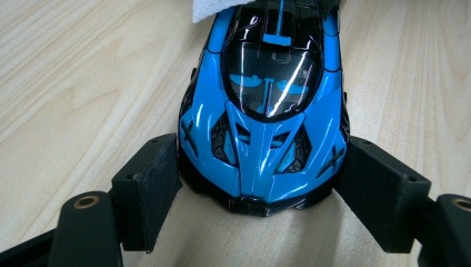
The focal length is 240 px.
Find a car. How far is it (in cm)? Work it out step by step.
Pixel: (263, 125)
Opposite edges: (180, 107), (344, 107)
Span in the image = 344 - 180 = 164 px
Real span ≈ 6.0 cm
Depth = focal length * real span / span in the image = 240 * 6.0 / 164 = 8.8 cm
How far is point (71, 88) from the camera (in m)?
0.125
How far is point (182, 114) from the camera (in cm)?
8.7
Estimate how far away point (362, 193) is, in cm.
7.7
